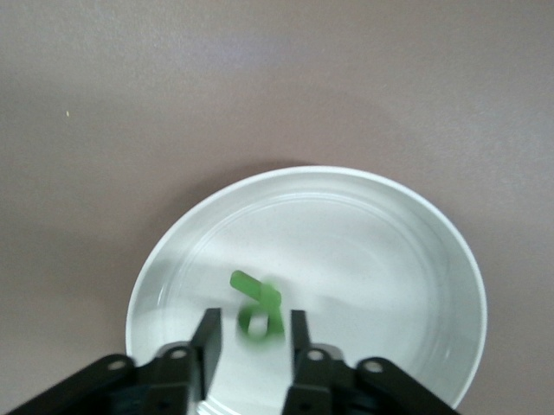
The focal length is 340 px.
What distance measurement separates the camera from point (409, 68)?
17.8 centimetres

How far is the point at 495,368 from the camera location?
224 mm

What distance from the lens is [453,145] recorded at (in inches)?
7.43

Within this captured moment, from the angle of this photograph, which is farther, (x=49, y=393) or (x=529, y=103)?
(x=529, y=103)

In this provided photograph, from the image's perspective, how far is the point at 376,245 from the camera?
0.194m

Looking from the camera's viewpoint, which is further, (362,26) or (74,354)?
(74,354)

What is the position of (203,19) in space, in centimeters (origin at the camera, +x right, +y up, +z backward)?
(-3.8, 9.5, -16.7)

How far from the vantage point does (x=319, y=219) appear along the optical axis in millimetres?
188

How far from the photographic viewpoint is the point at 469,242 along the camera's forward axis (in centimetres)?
20.3

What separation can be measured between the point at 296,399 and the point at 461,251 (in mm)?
132

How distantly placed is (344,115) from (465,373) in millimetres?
166

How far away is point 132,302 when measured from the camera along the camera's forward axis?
0.575 ft

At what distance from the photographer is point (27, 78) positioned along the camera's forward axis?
0.168 m

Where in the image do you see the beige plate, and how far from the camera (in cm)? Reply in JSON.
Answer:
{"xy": [390, 260], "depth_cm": 19.6}

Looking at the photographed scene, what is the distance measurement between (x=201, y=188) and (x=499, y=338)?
0.215 m

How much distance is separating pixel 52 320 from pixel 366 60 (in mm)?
235

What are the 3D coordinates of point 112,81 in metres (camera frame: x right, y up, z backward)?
(-0.086, 0.066, -0.171)

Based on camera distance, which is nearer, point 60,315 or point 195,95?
point 195,95
